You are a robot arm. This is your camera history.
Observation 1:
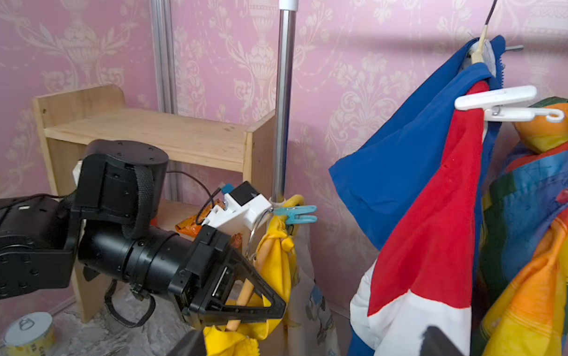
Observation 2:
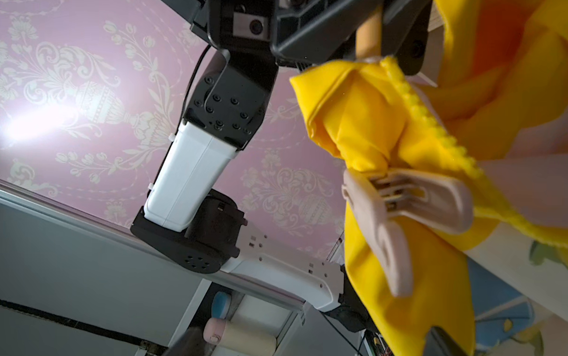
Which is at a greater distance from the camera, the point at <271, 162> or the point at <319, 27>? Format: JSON {"estimate": "point at <271, 162>"}
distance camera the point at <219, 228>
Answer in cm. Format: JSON {"estimate_cm": 43.4}
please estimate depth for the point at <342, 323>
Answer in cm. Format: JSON {"estimate_cm": 53.2}
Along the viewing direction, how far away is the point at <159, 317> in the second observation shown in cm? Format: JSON {"estimate_cm": 93.4}
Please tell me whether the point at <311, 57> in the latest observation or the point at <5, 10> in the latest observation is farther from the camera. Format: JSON {"estimate": "point at <5, 10> in the latest observation"}
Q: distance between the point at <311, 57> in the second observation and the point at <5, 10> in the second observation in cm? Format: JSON {"estimate_cm": 78.6}
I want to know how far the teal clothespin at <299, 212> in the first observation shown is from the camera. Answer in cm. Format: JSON {"estimate_cm": 40.7}
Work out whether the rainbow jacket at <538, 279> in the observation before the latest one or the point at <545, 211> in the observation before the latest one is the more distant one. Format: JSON {"estimate": "point at <545, 211> in the observation before the latest one"}
